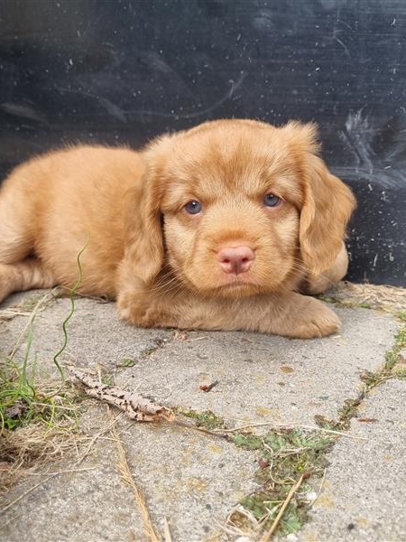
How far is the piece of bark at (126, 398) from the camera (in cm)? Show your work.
Edges: (66, 367), (174, 418)
Real span ≈ 6.4 cm
Span in pixels = √((174 − 66)² + (418 − 367)²) = 119 px
Focal length ≈ 570 px
Depth = focal length × real span ÷ span in pixels = 570 × 6.4 ÷ 119 = 30.7 cm
